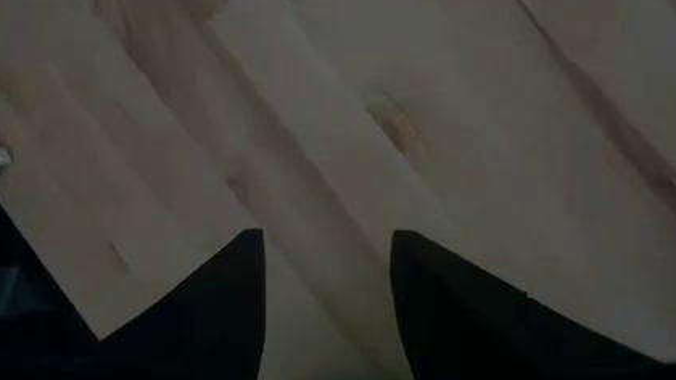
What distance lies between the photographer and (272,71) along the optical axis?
291 millimetres

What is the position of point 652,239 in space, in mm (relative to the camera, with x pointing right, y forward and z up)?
(152, 272, -23)

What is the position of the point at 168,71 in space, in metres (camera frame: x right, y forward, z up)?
(-0.102, 0.303, 0.071)

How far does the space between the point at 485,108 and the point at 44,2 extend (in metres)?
0.274

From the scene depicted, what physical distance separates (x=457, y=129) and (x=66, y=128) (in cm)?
24.2

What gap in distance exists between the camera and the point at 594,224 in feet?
0.906

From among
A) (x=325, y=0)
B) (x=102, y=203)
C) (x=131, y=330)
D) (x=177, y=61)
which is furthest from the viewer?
(x=102, y=203)

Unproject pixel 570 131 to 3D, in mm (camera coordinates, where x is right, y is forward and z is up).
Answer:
(113, 269, 29)

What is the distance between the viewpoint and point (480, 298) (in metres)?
0.077

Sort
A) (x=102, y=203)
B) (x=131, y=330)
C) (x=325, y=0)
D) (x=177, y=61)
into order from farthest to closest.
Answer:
(x=102, y=203)
(x=177, y=61)
(x=325, y=0)
(x=131, y=330)

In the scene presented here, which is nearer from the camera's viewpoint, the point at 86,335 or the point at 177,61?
the point at 177,61

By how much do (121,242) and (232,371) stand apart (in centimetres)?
29.2

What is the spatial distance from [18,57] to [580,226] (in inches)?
13.77

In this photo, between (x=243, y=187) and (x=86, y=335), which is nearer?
(x=243, y=187)

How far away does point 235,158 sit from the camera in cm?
30.5

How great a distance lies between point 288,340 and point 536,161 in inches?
6.84

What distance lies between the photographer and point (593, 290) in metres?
0.283

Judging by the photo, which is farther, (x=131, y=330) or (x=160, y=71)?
(x=160, y=71)

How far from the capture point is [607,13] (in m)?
0.256

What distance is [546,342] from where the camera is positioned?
6.5cm

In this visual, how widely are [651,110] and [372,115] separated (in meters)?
0.131

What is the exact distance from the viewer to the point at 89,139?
322mm

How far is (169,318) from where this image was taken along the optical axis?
2.59 inches
